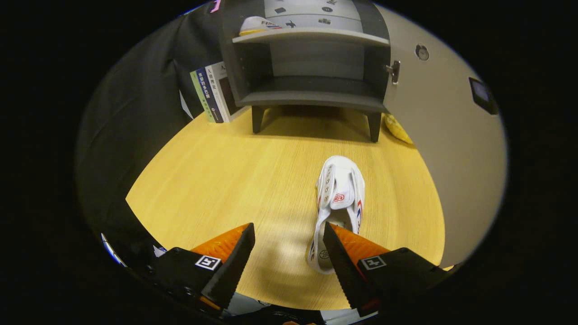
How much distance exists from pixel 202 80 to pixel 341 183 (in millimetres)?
491

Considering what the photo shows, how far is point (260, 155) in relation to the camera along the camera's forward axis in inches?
12.93

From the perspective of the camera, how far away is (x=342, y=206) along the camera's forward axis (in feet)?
0.530

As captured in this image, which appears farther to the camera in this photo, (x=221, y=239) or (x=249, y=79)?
(x=249, y=79)

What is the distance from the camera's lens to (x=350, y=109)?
42.1 centimetres

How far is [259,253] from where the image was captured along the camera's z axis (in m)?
0.191

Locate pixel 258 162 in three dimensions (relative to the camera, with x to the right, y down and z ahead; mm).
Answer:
(-72, -14, 314)

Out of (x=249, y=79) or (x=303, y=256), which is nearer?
(x=303, y=256)

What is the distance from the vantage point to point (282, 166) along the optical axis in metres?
0.299

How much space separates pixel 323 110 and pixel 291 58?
258 mm

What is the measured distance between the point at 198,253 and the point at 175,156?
45.6 centimetres

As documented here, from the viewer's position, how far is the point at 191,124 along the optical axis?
51.4 cm

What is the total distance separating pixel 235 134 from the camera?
0.398 m

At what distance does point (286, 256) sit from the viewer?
186 mm

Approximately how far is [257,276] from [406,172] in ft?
1.191

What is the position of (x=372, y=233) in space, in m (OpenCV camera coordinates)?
(0.128, 0.118, 0.190)

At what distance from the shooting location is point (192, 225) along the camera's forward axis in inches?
8.97

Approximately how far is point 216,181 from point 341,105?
319 millimetres

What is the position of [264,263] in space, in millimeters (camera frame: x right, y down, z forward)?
(-42, 168, 179)

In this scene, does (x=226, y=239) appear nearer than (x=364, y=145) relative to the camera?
Yes

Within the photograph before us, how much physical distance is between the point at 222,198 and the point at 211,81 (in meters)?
0.384

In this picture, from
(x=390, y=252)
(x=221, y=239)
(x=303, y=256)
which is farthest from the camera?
(x=303, y=256)

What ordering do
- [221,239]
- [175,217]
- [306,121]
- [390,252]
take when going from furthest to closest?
[306,121] > [175,217] > [221,239] > [390,252]
